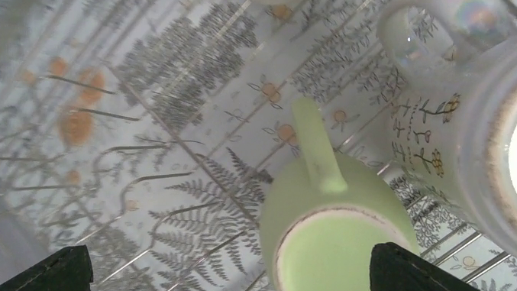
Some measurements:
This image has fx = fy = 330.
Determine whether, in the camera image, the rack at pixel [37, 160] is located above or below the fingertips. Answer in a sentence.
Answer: The rack at pixel [37, 160] appears above the fingertips in the camera image.
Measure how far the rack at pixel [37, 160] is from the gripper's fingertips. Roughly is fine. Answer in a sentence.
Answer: From the end effector fingertips to the rack it is 12 inches.
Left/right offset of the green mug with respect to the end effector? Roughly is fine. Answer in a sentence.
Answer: Centering the tool tip on the green mug calls for a sideways translation of 2 inches right.
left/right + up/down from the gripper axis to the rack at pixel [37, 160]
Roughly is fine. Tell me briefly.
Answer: Shift 7 inches left and 3 inches down.
